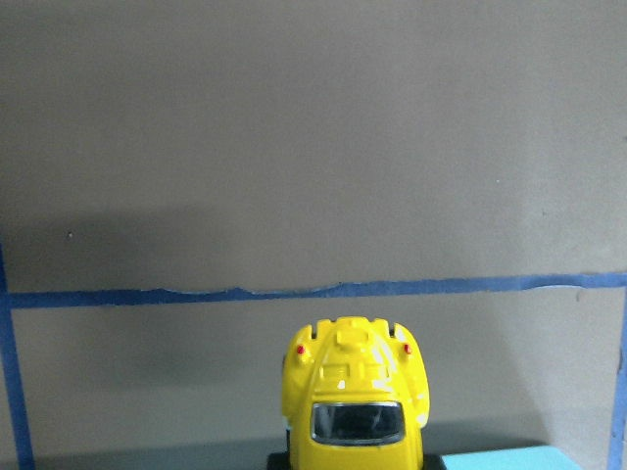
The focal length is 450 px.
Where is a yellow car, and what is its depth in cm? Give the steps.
Location: (356, 387)
Edges: (282, 393), (428, 393)
Apparent size = 428 - 282 = 146 px
Real size ≈ 5.0 cm
Distance from the camera = focal length × real size / apparent size = 450 × 5.0 / 146 = 15.4 cm
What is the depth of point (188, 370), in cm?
28.3
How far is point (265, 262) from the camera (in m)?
0.275
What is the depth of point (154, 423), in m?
0.287
